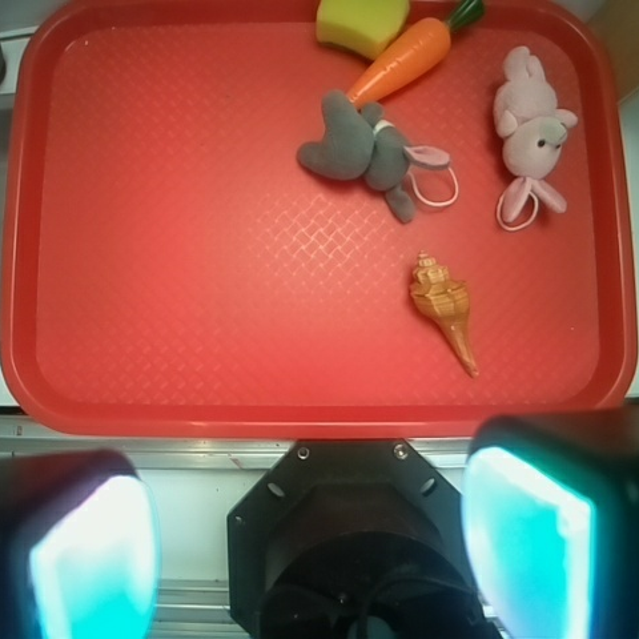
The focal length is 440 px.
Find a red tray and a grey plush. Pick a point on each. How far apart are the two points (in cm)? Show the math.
Red tray: pixel (172, 348), depth ≈ 28.5 cm
Grey plush: pixel (360, 149), depth ≈ 25.8 cm
Difference across the image ≈ 16.8 cm
Depth difference = 28.5 − 25.8 = 2.7 cm
Distance = √(difference across the image² + depth difference²) = √(16.8² + 2.7²) = 17.0 cm
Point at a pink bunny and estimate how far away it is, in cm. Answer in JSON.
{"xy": [530, 129], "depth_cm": 26.2}
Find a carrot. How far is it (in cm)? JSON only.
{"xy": [402, 60], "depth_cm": 27.8}
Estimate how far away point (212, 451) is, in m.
0.283
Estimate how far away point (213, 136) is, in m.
0.292
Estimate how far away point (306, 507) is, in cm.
23.9
